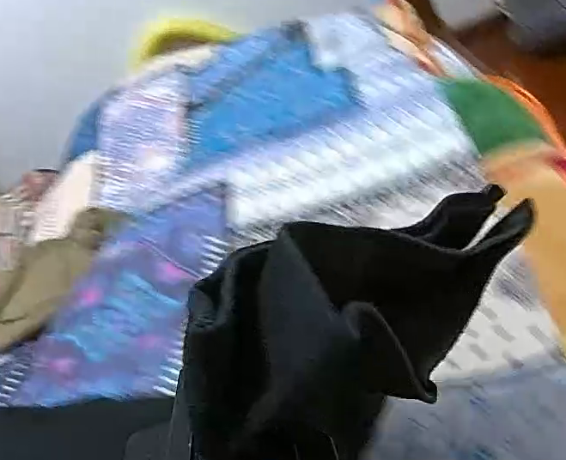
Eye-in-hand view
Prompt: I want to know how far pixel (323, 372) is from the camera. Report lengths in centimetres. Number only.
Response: 8.5

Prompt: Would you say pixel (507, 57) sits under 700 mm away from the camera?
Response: No

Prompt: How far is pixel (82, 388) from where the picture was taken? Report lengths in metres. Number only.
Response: 0.391

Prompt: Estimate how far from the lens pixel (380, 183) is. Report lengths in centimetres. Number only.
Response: 48.7

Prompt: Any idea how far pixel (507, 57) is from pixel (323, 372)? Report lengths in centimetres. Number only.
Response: 173.7

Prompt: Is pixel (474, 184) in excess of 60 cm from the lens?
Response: No

